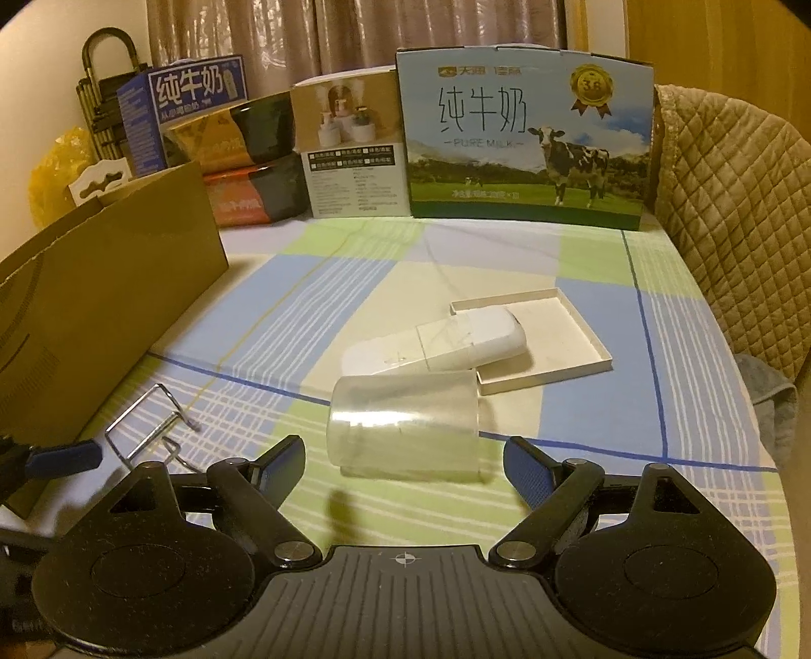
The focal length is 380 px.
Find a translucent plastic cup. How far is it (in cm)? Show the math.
Position in the image: (390, 426)
Endpoints: (326, 429), (477, 423)
Apparent size = √((477 - 326)² + (429 - 423)²) = 151 px
Actual size ≈ 7.1 cm
Depth = focal length × actual size / apparent size = 380 × 7.1 / 151 = 17.9 cm
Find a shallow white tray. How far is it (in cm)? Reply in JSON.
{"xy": [564, 349], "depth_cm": 23.4}
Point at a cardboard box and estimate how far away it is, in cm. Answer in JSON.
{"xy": [513, 131], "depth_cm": 33.4}
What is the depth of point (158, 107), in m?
0.380
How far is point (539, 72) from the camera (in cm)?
28.4
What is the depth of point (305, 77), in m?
1.175
